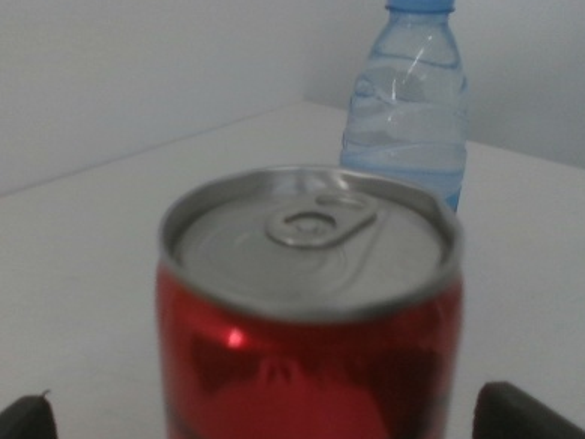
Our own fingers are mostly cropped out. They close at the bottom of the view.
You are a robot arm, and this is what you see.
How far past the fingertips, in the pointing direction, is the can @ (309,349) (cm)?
8.2 cm.

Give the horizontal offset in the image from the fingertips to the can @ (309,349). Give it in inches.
0.6 in to the right.

